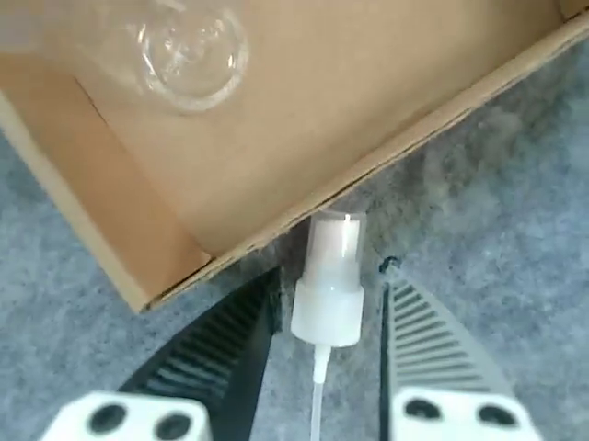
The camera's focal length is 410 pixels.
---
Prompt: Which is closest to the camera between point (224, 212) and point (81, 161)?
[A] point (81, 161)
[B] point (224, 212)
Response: [A] point (81, 161)

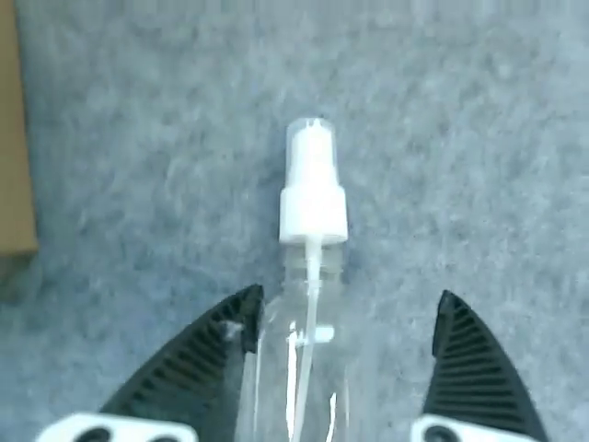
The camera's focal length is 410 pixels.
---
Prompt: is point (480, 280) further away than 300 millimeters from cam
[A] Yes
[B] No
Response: [B] No

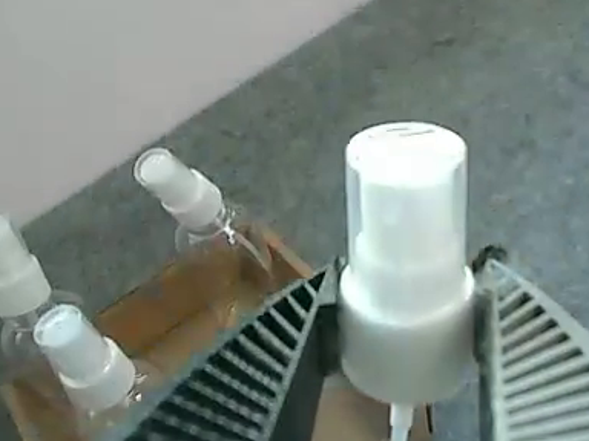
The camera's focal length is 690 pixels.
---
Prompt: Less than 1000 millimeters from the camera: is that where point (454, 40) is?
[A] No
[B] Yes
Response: [B] Yes

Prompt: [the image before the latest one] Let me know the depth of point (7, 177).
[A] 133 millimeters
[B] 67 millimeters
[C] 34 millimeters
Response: [A] 133 millimeters

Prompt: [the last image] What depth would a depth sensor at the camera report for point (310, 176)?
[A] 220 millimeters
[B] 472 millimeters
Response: [B] 472 millimeters

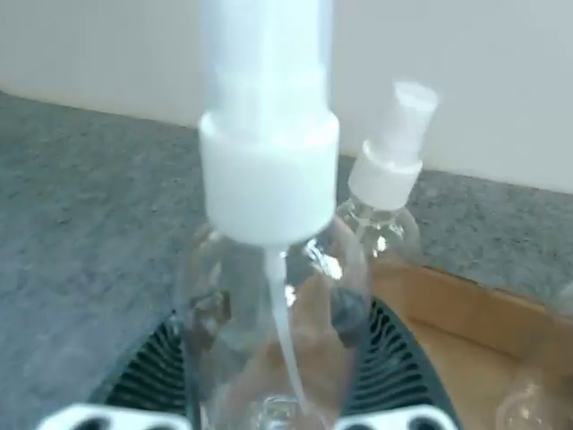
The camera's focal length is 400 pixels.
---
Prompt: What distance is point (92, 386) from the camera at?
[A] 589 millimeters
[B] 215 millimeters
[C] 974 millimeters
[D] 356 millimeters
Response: [B] 215 millimeters

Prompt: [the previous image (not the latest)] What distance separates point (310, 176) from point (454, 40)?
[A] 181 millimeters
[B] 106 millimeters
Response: [A] 181 millimeters

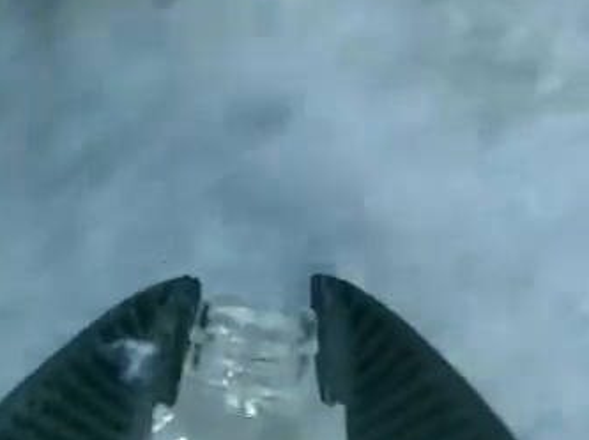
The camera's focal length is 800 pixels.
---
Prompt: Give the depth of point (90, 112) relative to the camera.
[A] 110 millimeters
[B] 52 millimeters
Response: [A] 110 millimeters

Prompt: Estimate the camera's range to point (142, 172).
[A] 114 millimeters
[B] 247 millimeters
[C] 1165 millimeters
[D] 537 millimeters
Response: [A] 114 millimeters

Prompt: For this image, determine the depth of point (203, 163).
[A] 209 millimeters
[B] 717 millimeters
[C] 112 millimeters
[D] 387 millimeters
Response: [C] 112 millimeters

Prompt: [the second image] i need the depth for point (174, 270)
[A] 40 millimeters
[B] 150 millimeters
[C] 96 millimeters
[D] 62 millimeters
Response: [B] 150 millimeters

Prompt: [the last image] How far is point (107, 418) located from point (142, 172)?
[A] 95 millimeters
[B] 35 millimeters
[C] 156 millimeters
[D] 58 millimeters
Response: [B] 35 millimeters

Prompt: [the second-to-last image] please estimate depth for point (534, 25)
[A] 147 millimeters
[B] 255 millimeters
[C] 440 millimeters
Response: [B] 255 millimeters

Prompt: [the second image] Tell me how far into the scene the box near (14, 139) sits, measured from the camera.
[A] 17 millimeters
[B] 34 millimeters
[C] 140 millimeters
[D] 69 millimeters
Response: [C] 140 millimeters

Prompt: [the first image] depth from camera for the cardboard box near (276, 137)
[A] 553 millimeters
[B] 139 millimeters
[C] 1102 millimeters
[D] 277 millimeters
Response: [B] 139 millimeters

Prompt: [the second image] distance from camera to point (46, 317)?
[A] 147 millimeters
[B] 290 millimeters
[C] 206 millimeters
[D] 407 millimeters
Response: [A] 147 millimeters

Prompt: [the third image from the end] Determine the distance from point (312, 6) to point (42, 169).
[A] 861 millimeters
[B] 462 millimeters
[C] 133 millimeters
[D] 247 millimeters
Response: [D] 247 millimeters

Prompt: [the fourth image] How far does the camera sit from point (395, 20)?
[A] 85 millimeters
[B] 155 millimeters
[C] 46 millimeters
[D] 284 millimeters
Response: [D] 284 millimeters

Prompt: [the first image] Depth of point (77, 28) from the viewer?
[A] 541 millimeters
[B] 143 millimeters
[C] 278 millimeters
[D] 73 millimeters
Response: [B] 143 millimeters

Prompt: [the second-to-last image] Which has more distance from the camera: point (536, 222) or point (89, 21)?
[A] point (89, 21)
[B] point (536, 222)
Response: [A] point (89, 21)

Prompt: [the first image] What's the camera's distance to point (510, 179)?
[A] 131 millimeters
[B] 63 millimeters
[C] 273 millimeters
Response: [A] 131 millimeters

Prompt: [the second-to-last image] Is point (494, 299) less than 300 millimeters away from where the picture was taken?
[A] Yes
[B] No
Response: [A] Yes

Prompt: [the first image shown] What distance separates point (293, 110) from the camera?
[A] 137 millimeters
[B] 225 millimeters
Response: [A] 137 millimeters

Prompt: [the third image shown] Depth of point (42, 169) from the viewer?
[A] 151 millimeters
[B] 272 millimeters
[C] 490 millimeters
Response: [C] 490 millimeters

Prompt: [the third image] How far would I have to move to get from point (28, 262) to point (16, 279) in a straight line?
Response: 8 millimeters

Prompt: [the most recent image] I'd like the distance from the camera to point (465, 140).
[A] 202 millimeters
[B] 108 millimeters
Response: [B] 108 millimeters

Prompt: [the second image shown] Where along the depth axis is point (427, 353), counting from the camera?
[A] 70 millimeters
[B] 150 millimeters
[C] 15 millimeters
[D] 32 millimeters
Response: [B] 150 millimeters

